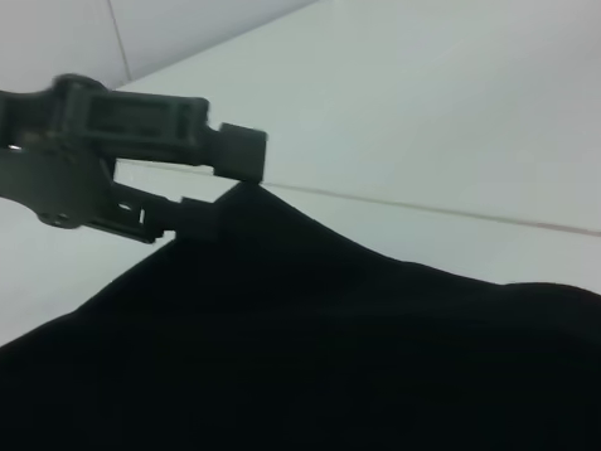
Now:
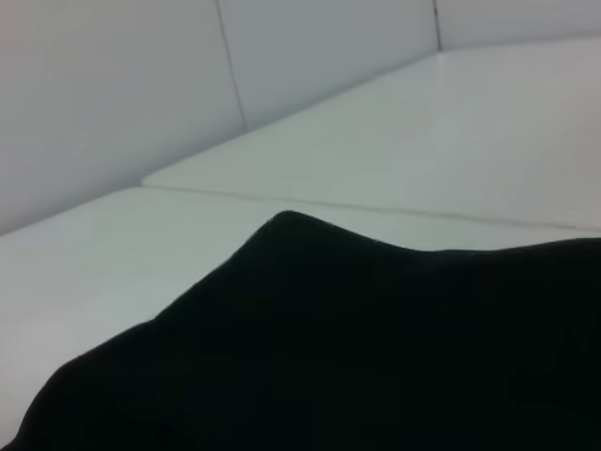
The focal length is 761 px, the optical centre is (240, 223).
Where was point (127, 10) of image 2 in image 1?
out of view
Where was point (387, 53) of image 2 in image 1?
out of view
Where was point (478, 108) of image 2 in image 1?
[367, 62]
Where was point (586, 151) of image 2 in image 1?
[466, 117]
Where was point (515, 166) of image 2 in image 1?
[395, 133]
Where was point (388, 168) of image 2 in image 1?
[269, 130]
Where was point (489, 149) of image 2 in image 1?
[372, 111]
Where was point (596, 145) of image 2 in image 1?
[477, 110]
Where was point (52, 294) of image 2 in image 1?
out of view
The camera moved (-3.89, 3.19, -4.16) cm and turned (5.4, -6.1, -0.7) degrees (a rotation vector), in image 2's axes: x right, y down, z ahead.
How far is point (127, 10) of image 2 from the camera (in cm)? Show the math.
Match in image 1: out of view, so can't triangulate
Depth ~ 86.0 cm
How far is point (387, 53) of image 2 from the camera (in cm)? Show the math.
Match in image 1: out of view, so can't triangulate
Depth ~ 112.6 cm
